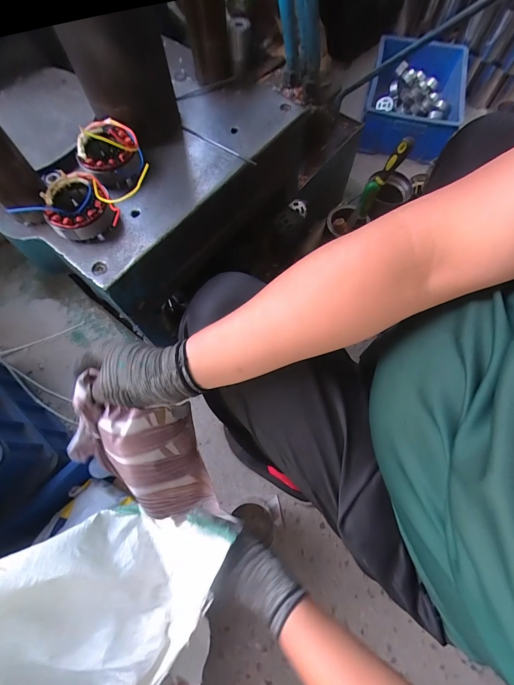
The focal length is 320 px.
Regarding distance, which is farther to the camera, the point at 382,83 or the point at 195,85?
the point at 382,83

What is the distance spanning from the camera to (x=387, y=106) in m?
1.026

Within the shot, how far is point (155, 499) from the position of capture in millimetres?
362

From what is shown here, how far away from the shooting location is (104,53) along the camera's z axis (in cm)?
41.6

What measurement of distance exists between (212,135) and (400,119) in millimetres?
777

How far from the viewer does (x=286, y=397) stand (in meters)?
0.386

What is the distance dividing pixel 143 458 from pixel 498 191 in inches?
15.66

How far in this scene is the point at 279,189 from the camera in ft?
2.134

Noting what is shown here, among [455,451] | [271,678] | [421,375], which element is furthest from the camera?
[271,678]

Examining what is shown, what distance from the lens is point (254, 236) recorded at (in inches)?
28.13

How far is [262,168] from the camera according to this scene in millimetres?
546

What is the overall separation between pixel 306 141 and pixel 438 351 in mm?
600

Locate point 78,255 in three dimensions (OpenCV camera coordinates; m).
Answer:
(-0.252, -0.123, 0.450)

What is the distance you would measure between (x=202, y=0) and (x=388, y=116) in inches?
28.43

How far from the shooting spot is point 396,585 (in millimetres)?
352

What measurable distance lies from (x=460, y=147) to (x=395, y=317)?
15.38 inches

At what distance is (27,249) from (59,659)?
533 mm

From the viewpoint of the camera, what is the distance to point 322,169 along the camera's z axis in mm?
749

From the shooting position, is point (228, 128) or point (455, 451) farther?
point (228, 128)

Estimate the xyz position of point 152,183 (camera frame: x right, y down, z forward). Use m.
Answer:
(-0.160, -0.242, 0.487)

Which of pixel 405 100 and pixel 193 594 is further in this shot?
pixel 405 100

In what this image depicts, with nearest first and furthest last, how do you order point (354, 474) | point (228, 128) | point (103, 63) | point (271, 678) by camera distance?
point (354, 474) → point (103, 63) → point (228, 128) → point (271, 678)

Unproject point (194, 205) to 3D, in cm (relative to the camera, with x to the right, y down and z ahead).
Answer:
(-9.4, -20.6, 48.1)
